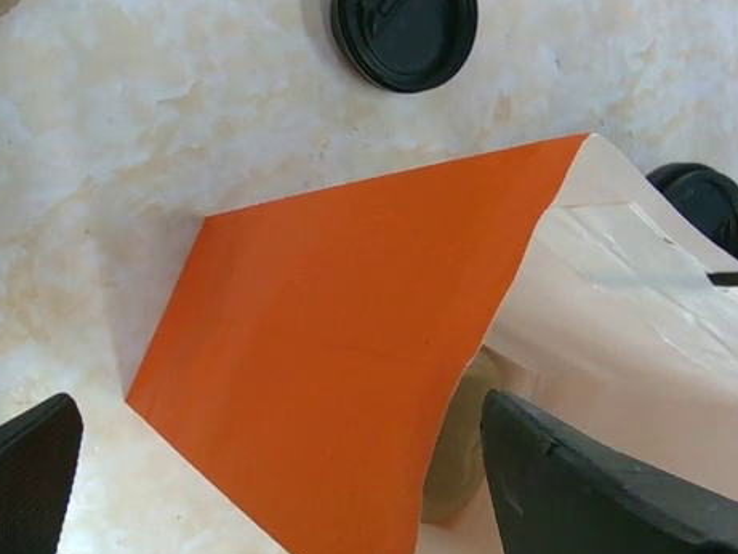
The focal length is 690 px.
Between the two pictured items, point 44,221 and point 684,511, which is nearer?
point 684,511

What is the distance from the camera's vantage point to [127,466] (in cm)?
36.0

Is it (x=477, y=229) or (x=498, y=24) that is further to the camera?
(x=498, y=24)

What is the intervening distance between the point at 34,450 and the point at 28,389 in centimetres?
25.2

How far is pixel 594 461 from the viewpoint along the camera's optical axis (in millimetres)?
106

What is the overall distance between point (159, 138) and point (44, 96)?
0.06m

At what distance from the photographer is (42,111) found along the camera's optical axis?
33.5 cm

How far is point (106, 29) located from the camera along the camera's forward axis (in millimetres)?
350

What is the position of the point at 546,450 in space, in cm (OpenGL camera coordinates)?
(2.8, -2.8, -11.5)

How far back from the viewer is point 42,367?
1.106ft

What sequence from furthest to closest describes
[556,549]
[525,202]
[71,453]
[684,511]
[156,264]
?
[156,264]
[525,202]
[71,453]
[556,549]
[684,511]

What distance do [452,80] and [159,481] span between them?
30.5 cm

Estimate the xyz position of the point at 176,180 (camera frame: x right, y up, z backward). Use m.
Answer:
(-0.105, 0.053, -0.371)

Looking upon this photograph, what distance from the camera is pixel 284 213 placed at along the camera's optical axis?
28.0 centimetres

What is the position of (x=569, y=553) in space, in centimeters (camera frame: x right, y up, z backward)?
(3.0, -4.2, -10.6)

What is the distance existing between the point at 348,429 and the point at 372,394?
1.1 centimetres

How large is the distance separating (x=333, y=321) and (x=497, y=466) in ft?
0.26

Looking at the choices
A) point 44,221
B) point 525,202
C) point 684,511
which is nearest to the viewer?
point 684,511

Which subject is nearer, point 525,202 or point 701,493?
point 701,493

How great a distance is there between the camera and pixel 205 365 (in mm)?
279

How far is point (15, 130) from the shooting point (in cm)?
32.9

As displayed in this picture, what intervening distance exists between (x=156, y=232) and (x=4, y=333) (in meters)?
0.09

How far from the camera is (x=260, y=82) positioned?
1.290 feet
